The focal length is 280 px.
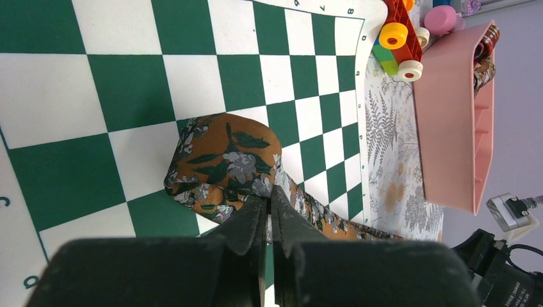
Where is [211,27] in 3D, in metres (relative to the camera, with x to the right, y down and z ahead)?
(-0.039, -0.082, 0.174)

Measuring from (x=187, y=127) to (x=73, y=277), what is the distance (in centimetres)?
13.3

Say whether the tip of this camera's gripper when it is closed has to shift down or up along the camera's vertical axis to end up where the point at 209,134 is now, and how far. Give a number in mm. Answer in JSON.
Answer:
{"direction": "up", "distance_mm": 30}

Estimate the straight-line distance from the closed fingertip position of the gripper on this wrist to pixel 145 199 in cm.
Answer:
6.8

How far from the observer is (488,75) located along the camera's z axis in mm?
514

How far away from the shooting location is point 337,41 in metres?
0.280

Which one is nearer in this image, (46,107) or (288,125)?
(46,107)

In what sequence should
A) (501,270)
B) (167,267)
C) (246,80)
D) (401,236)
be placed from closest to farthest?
(167,267) → (246,80) → (501,270) → (401,236)

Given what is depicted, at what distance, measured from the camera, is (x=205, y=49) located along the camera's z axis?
0.564 ft

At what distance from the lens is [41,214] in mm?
119

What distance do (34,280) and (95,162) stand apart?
56 mm

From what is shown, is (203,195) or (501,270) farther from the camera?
(501,270)

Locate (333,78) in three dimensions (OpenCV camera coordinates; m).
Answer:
(0.062, -0.080, 0.280)

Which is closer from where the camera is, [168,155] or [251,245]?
[251,245]

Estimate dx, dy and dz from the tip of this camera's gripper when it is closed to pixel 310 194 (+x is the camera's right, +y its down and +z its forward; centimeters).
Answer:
(3.8, 1.8, 11.2)

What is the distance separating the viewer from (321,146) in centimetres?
27.0

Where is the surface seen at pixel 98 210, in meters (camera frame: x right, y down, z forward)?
(-0.086, 0.026, 0.134)

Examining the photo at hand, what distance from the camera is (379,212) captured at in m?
0.389

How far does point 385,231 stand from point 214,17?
1.183 feet

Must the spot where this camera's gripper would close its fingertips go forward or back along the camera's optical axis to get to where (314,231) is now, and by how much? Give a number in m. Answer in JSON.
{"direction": "back", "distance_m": 0.064}

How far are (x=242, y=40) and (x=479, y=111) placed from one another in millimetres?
614

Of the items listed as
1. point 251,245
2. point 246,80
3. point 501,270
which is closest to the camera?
point 251,245

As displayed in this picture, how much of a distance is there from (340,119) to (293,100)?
82mm

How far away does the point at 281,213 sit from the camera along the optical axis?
0.100 meters

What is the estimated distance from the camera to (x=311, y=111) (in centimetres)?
25.6

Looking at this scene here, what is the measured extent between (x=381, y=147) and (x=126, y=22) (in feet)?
1.094

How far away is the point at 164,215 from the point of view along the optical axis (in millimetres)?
160
